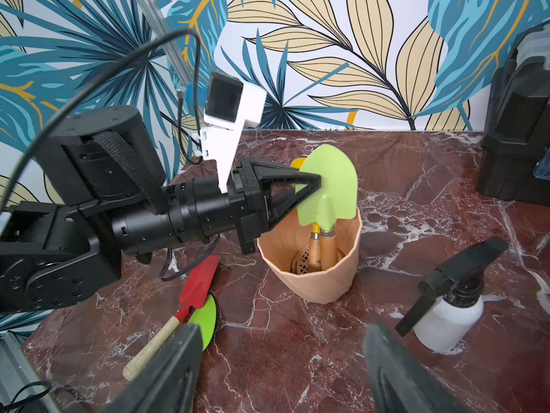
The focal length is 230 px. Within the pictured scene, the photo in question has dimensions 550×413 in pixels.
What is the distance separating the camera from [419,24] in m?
0.425

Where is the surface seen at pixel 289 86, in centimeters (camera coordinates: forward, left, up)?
(63.4, -4.0, 30.7)

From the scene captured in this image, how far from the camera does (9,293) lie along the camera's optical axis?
0.178 metres

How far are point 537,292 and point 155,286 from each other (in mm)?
608

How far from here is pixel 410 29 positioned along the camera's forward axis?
1.427 feet

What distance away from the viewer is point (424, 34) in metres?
0.430

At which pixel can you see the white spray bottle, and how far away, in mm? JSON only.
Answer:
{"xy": [447, 318], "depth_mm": 215}

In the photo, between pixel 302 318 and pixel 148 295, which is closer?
pixel 302 318

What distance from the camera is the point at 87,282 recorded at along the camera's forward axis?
19.5 centimetres

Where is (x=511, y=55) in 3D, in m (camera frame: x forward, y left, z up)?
(0.333, -0.355, 0.210)

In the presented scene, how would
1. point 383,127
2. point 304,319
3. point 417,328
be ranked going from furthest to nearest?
point 383,127 > point 304,319 > point 417,328

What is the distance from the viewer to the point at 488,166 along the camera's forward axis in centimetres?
34.2

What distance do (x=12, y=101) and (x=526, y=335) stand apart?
905mm

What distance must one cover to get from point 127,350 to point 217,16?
0.715 meters

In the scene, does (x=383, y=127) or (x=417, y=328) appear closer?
(x=417, y=328)

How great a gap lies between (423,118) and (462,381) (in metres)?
0.485

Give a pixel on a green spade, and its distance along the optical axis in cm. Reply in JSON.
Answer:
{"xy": [333, 186], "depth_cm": 30.1}

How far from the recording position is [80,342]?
1.482 ft

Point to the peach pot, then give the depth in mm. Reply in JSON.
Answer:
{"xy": [314, 278], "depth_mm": 263}

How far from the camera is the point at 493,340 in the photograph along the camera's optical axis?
0.880ft
